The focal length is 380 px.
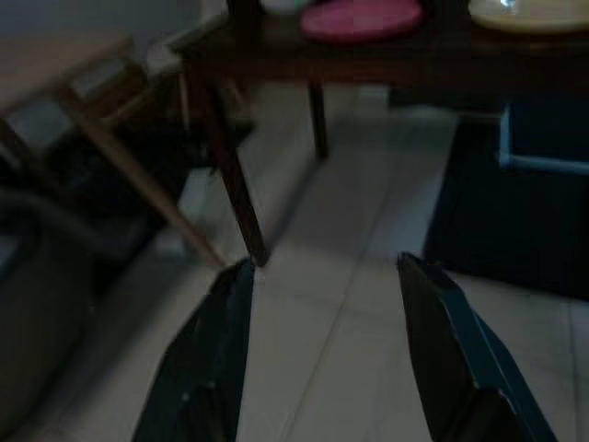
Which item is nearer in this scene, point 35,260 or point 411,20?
point 411,20

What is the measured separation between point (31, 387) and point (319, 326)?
2.193 feet

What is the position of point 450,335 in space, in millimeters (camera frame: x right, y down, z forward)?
(31, 23, 74)

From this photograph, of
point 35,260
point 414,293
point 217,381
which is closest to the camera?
point 217,381

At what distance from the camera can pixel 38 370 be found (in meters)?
0.836

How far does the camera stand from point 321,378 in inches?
33.17

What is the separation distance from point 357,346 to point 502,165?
820 mm

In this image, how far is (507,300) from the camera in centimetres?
90.8

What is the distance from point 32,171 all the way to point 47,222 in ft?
0.961

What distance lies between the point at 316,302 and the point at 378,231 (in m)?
0.305

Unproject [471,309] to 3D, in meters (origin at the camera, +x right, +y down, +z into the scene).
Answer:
(0.037, 0.019, 0.078)

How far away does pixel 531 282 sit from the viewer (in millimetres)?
927

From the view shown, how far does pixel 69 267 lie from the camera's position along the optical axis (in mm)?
910

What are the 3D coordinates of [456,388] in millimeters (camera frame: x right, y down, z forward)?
(30, 32, 71)

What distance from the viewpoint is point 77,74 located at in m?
0.664

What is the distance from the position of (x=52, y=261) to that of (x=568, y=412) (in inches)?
44.76

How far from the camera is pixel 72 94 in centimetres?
69.6

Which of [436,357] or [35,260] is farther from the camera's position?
[35,260]

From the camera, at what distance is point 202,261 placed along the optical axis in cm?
114.3

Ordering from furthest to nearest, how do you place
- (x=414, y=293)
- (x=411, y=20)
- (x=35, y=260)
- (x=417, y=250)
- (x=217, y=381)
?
1. (x=417, y=250)
2. (x=35, y=260)
3. (x=411, y=20)
4. (x=414, y=293)
5. (x=217, y=381)

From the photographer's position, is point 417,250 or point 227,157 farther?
point 417,250

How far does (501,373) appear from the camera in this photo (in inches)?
2.60

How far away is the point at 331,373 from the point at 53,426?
64.5cm
